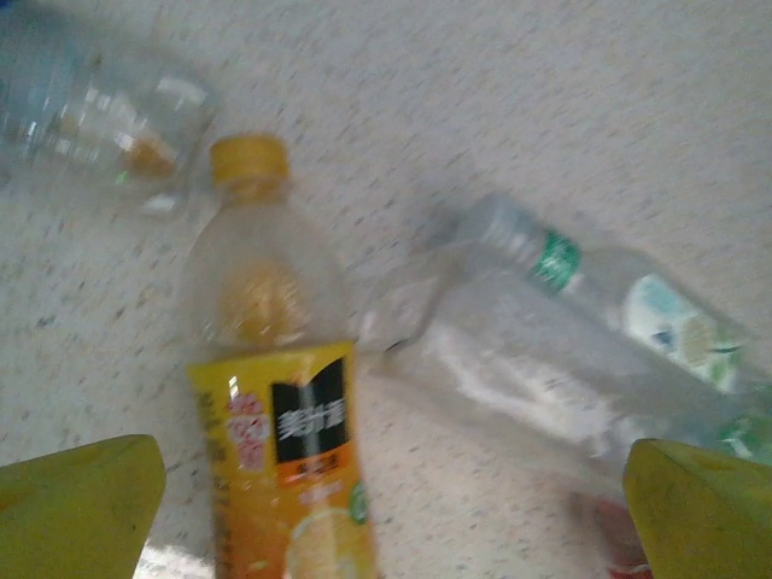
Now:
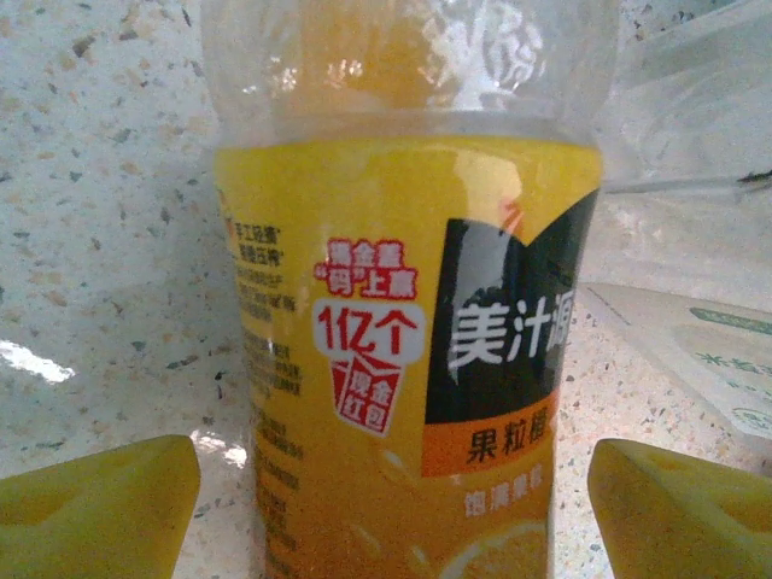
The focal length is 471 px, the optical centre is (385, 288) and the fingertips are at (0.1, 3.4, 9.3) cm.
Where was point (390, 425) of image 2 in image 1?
[262, 467]
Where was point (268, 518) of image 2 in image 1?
[218, 525]
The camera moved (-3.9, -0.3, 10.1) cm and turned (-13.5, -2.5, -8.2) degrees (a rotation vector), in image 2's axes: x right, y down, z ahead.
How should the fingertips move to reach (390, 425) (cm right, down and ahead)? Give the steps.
Match in image 1: (262, 467)
Lens distortion: small
With the camera's turn undone = (262, 467) rotated by (13.5, 2.5, 8.2) degrees = (275, 331)
Disparity in x = 275 - 390 = -115 px
Pixels from centre = 275 - 385 = -110 px
Depth = (focal length * move right - pixels from centre * move ahead) / disparity = (471 * (-3.9) - (-110) * 10.1) / (-115) = (-1836.9 - (-1111)) / (-115) = -725.9 / (-115) = 6.3 cm
Right of the camera = (x - centre x) * depth / focal length = (390 - 385) * 6.3 / 471 = 0.1 cm
Down from the camera = (y - centre y) * depth / focal length = (425 - 288) * 6.3 / 471 = 1.8 cm
Offset = (right, down, depth) - fingertips = (0.1, 1.8, 6.3) - (0.1, 3.4, 9.3) = (0.0, -1.6, -3.0) cm
Would the fingertips close on that exact spot? no
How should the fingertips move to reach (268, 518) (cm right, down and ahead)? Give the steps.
Match in image 1: (218, 525)
Lens distortion: small
With the camera's turn undone = (218, 525) rotated by (13.5, 2.5, 8.2) degrees = (231, 375)
Disparity in y = 375 - 518 = -143 px
Pixels from centre = 375 - 288 = 87 px
Depth = (focal length * move down - pixels from centre * move ahead) / disparity = (471 * (-0.3) - 87 * 10.1) / (-143) = (-141.3 - 878.7) / (-143) = -1020 / (-143) = 7.1 cm
Right of the camera = (x - centre x) * depth / focal length = (268 - 385) * 7.1 / 471 = -1.8 cm
Down from the camera = (y - centre y) * depth / focal length = (518 - 288) * 7.1 / 471 = 3.5 cm
Offset = (right, down, depth) - fingertips = (-1.8, 3.5, 7.1) - (0.1, 3.4, 9.3) = (-1.9, 0.1, -2.2) cm
Would the fingertips close on that exact spot? yes
